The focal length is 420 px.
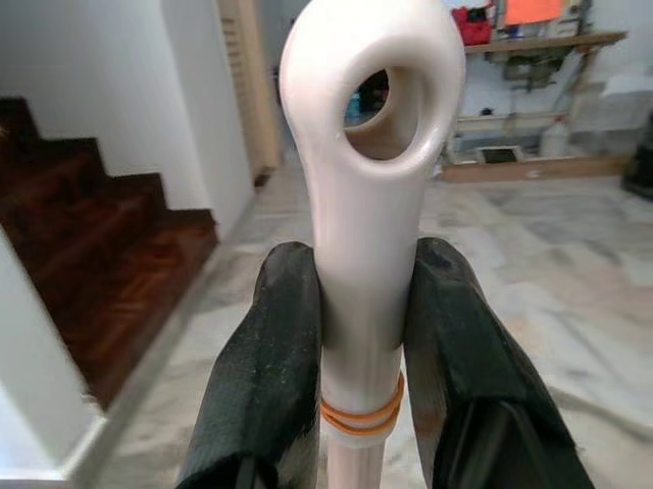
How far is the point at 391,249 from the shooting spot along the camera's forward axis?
3.02 inches

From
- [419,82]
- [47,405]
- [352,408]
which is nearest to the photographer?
[419,82]

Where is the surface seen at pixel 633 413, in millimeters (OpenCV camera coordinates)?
(656, 371, 893)

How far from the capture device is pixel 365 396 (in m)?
0.100

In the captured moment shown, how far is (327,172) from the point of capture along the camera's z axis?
68mm

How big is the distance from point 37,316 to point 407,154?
92.4cm

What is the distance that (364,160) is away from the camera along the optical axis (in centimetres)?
6.6

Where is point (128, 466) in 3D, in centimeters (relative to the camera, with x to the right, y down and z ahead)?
(-42.7, 47.8, 87.9)

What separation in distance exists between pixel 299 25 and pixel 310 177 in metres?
0.024

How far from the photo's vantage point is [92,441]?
0.855 m

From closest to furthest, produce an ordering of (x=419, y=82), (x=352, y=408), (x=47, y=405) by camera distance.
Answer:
1. (x=419, y=82)
2. (x=352, y=408)
3. (x=47, y=405)

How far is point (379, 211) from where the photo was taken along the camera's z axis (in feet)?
0.235

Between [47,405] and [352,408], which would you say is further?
[47,405]

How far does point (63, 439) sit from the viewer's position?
80.9 centimetres

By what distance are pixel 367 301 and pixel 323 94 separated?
3.9 centimetres

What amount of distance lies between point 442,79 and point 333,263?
0.117 ft

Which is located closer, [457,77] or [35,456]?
[457,77]

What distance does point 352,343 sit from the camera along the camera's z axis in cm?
8.6

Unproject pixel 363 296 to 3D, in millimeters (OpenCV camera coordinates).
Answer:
(7, 11, 80)

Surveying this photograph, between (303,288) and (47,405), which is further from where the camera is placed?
(47,405)

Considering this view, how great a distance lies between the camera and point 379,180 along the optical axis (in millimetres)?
68
